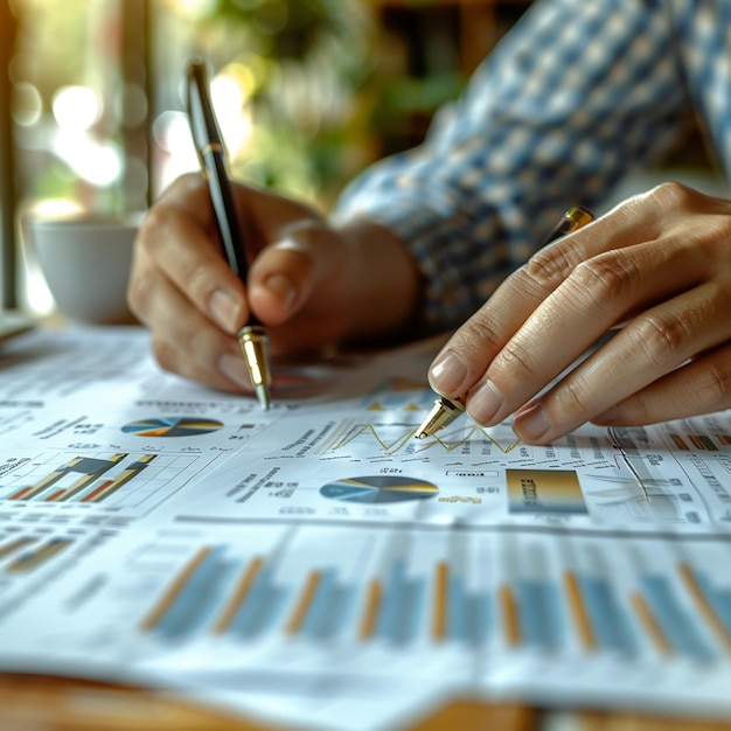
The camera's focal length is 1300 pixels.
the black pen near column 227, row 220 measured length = 0.15m
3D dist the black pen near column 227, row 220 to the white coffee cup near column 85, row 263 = 0.15m
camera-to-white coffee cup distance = 0.67m
